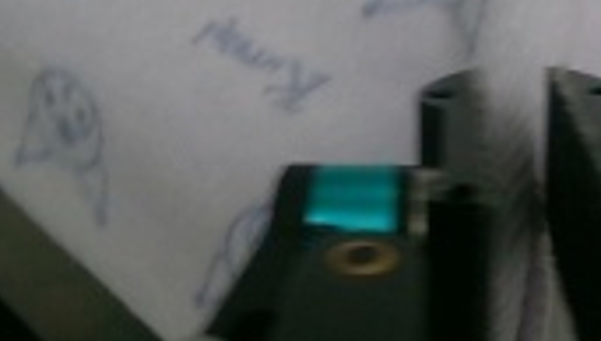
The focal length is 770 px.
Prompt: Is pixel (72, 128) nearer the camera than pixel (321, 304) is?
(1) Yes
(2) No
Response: 2

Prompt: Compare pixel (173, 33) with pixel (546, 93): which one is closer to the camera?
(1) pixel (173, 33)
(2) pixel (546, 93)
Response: 2

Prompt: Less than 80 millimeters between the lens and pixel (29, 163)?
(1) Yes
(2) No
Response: 2

